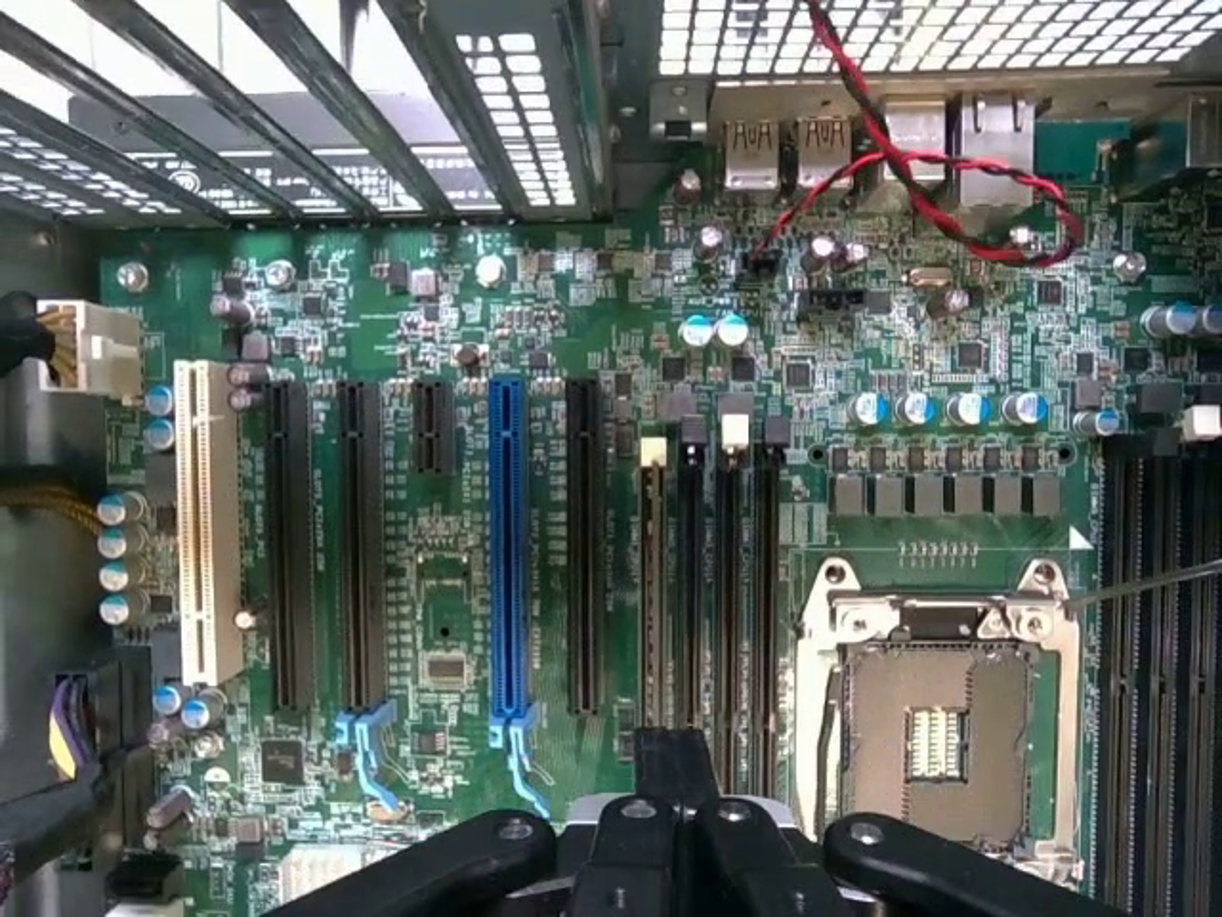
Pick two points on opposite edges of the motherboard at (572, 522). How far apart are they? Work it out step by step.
Physical size ≈ 27.3 cm
Endpoints: (103, 537), (1105, 507)
Apparent size = √((1105 − 103)² + (537 − 507)²) = 1002 px
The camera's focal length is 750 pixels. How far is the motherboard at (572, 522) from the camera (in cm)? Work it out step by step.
Distance from the camera = focal length × physical size / apparent size = 750 × 27.3 / 1002 = 20.4 cm
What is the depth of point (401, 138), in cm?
15.3
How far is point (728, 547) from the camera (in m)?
0.204
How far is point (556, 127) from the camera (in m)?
0.142
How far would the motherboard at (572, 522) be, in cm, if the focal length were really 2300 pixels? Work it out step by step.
Distance from the camera = focal length × physical size / apparent size = 2300 × 27.3 / 1002 = 62.7 cm
